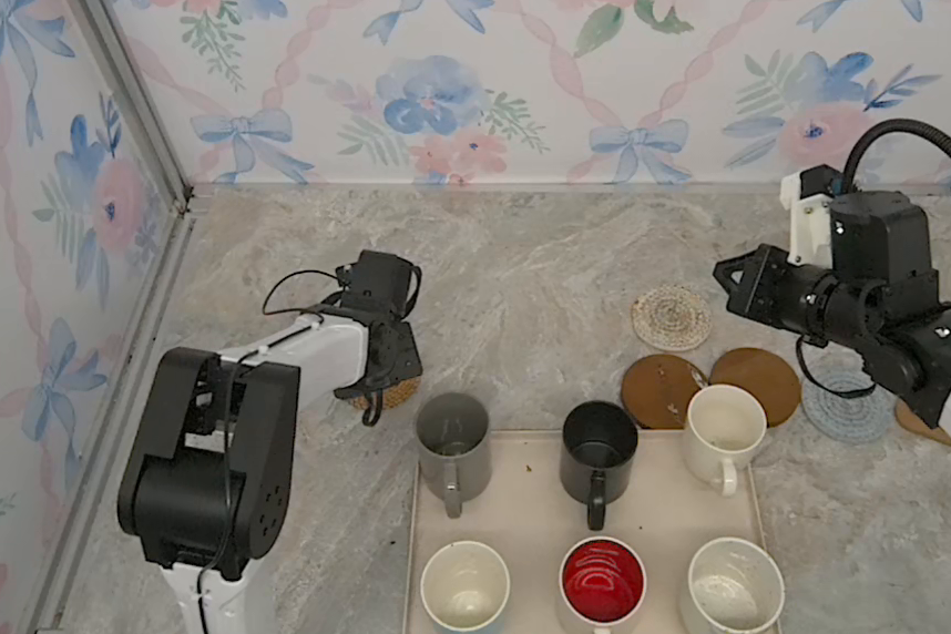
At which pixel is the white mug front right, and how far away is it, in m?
(734, 588), 0.853 m
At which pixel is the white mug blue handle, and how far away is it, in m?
(464, 588), 0.844 m
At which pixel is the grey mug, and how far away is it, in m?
(452, 428), 0.883 m
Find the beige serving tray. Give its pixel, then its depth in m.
(667, 512), 0.918 m
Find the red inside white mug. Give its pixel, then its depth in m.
(603, 579), 0.854 m
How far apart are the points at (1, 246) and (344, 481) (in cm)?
43.5
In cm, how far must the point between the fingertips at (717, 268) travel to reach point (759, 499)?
28.7
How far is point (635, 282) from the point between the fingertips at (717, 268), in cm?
32.5
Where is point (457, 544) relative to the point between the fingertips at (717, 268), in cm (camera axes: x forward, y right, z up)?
-2.3, -25.2, -26.2
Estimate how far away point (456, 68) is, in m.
1.11
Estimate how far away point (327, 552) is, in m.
0.89
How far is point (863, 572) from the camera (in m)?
0.88
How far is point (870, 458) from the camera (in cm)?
96.0
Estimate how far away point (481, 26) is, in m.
1.06
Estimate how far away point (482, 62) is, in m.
1.10
